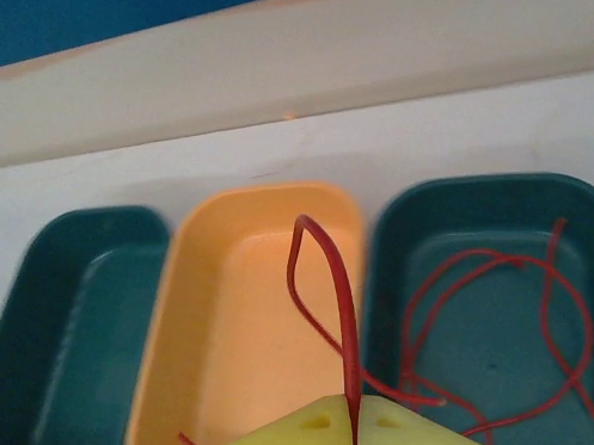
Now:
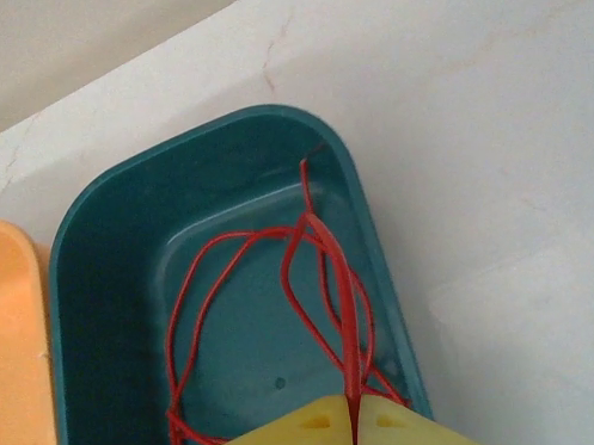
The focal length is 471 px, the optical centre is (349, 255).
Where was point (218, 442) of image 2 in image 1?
[435, 393]
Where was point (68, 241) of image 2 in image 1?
[388, 218]
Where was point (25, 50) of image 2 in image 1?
[356, 72]
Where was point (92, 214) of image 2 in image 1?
[407, 205]
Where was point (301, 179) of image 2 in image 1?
[554, 231]
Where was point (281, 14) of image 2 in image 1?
[554, 105]
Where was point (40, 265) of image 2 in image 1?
[363, 229]
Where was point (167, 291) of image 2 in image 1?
[417, 275]
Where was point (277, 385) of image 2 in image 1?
[491, 369]
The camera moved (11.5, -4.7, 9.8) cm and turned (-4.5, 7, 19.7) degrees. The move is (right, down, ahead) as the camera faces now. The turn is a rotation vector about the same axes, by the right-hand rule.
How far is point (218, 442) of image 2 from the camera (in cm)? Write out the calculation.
Same point in image 1: (435, 393)
Lens distortion: small
Corrected for the turn = (435, 393) rotated by (4.5, -7, -19.7) degrees = (410, 326)
Parallax in x = 410 - 218 = 192 px
Pixels from centre = 410 - 349 = 61 px
Depth = (focal length × move right - pixels from centre × move ahead) / parallax = (471 × 11.5 - 61 × 9.8) / 192 = (5416.5 - 597.8) / 192 = 4818.7 / 192 = 25.1 cm
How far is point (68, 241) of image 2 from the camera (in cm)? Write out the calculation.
Same point in image 1: (388, 218)
Lens distortion: small
Corrected for the turn = (388, 218) rotated by (4.5, -7, -19.7) degrees = (310, 180)
Parallax in x = 310 - 68 = 242 px
Pixels from centre = 310 - 349 = -39 px
Depth = (focal length × move right - pixels from centre × move ahead) / parallax = (471 × 11.5 - (-39) × 9.8) / 242 = (5416.5 - (-382.2)) / 242 = 5798.7 / 242 = 24.0 cm
